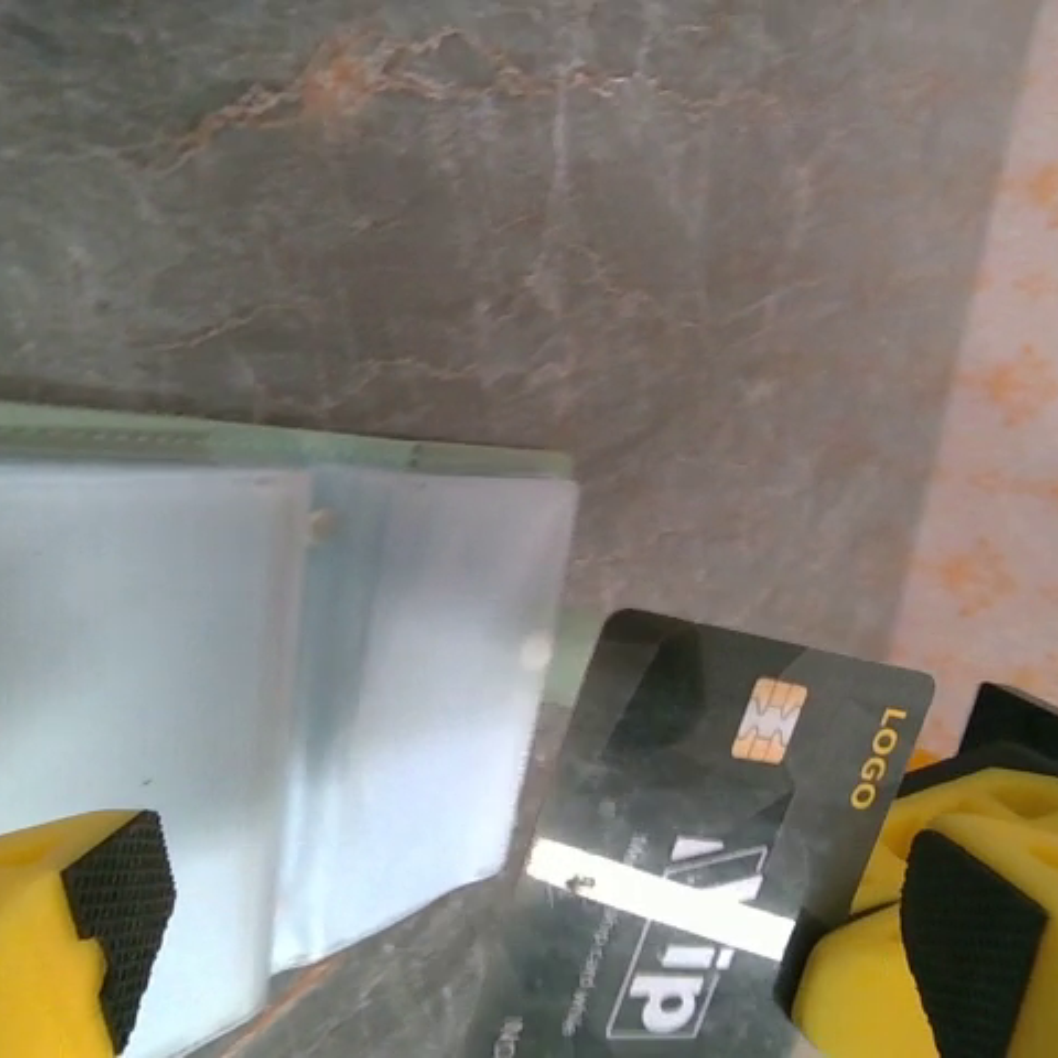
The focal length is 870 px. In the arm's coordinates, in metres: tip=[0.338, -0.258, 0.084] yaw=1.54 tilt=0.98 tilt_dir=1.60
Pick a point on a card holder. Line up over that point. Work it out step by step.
Card holder: pixel (162, 640)
Where the gripper would land: (189, 684)
Offset right in the picture ≈ -0.002 m
Offset up in the picture ≈ 0.009 m
Picture right, in the arm's axes = (cos(yaw), sin(yaw)) = (cos(1.54), sin(1.54)) = (0.031, 1.000)
Picture up, in the arm's axes = (-sin(yaw), cos(yaw)) = (-1.000, 0.031)
Move = offset right * picture right + offset up * picture up = -0.002 * (0.031, 1.000) + 0.009 * (-1.000, 0.031) = (-0.009, -0.002) m
Goal = tip + move = (0.338, -0.258) + (-0.009, -0.002) = (0.329, -0.260) m
Distance to move = sqrt((-0.009)^2 + (-0.002)^2) = 0.009 m
Lined up before the move (within 0.02 m)? 0.009 < 0.02, so yes
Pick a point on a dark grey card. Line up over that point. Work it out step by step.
Dark grey card: pixel (735, 849)
Where the gripper would land: (189, 684)
Offset right in the picture ≈ 0.030 m
Offset up in the picture ≈ -0.017 m
Picture right, in the arm's axes = (cos(yaw), sin(yaw)) = (cos(1.54), sin(1.54)) = (0.031, 1.000)
Picture up, in the arm's axes = (-sin(yaw), cos(yaw)) = (-1.000, 0.031)
Move = offset right * picture right + offset up * picture up = 0.030 * (0.031, 1.000) + (-0.017) * (-1.000, 0.031) = (0.018, 0.029) m
Goal = tip + move = (0.338, -0.258) + (0.018, 0.029) = (0.356, -0.229) m
Distance to move = sqrt(0.018^2 + 0.029^2) = 0.034 m
Lined up before the move (within 0.02 m)? 0.034 >= 0.02, so no
